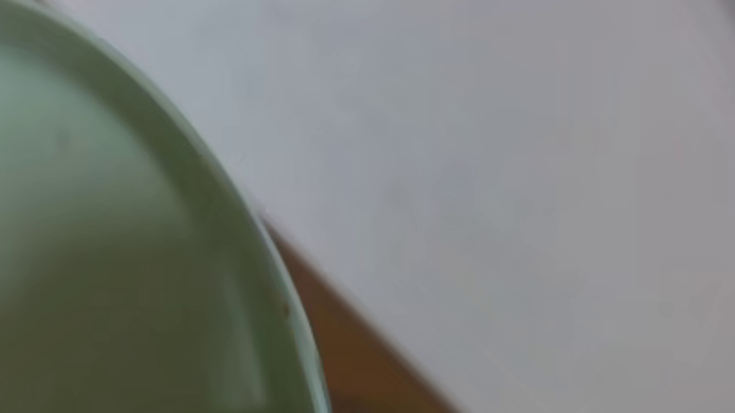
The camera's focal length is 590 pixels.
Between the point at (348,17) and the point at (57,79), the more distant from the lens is the point at (348,17).
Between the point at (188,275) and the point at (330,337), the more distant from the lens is the point at (330,337).
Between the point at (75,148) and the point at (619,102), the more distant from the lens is the point at (619,102).
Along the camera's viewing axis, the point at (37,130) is 10.9 cm out.
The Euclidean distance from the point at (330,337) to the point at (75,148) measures 42.2 cm.
